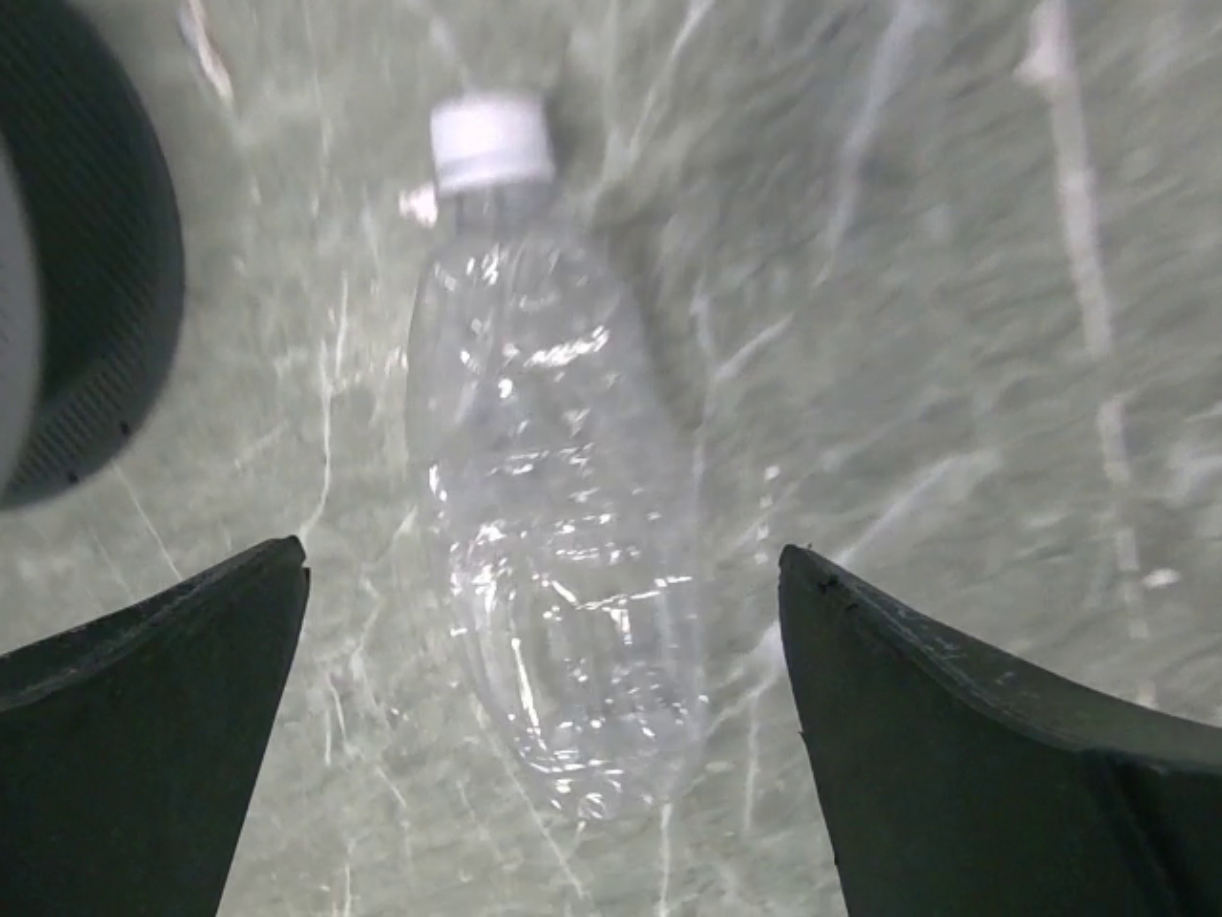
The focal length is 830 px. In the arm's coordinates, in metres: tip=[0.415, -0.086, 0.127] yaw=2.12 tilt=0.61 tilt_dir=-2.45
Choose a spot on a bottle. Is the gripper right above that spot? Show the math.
Bottle: at (543, 434)
Spot straight below the gripper: (592, 414)
Gap right in the image ≈ -0.016 m
Gap up in the image ≈ -0.008 m
Image right, in the arm's axes = (cos(yaw), sin(yaw)) = (cos(2.12), sin(2.12)) = (-0.522, 0.853)
Image up, in the arm's axes = (-sin(yaw), cos(yaw)) = (-0.853, -0.522)
Move = gap right * image right + gap up * image up = -0.016 * (-0.522, 0.853) + (-0.008) * (-0.853, -0.522) = (0.015, -0.009) m
Target = tip + move = (0.415, -0.086) + (0.015, -0.009) = (0.430, -0.095) m
Length of the move = sqrt(0.015^2 + (-0.009)^2) = 0.017 m
Lined up (within 0.02 m)? 0.017 < 0.02, so yes
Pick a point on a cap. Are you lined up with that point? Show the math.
Cap: at (487, 125)
Spot straight below the gripper: (592, 414)
Gap right in the image ≈ -0.032 m
Gap up in the image ≈ 0.085 m
Image right, in the arm's axes = (cos(yaw), sin(yaw)) = (cos(2.12), sin(2.12)) = (-0.522, 0.853)
Image up, in the arm's axes = (-sin(yaw), cos(yaw)) = (-0.853, -0.522)
Move = gap right * image right + gap up * image up = -0.032 * (-0.522, 0.853) + 0.085 * (-0.853, -0.522) = (-0.056, -0.072) m
Target = tip + move = (0.415, -0.086) + (-0.056, -0.072) = (0.359, -0.158) m
Length of the move = sqrt((-0.056)^2 + (-0.072)^2) = 0.091 m
Lined up (within 0.02 m)? 0.091 >= 0.02, so no
